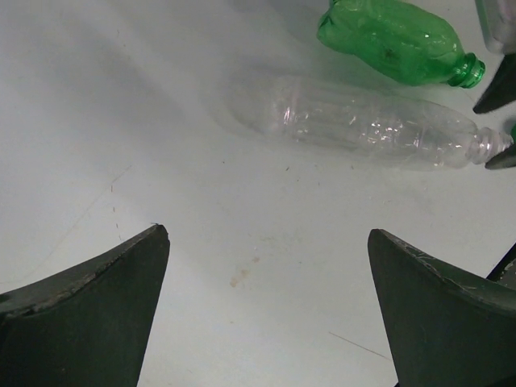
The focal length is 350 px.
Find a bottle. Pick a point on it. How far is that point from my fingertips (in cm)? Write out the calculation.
Where the fingertips would meet: pixel (265, 235), depth ≈ 14.9 cm
Bottle: pixel (407, 132), depth ≈ 33.3 cm
Forward = object depth - fingertip depth = 33.3 - 14.9 = 18.4 cm
Right of the fingertips ≈ 13.4 cm
Down from the fingertips ≈ -7.7 cm
Total distance = √(forward² + right² + down²) = √(18.4² + 13.4² + (-7.7)²) = 24.0 cm
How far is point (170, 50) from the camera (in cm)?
34.0
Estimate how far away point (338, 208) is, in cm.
32.1
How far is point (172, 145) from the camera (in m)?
0.327
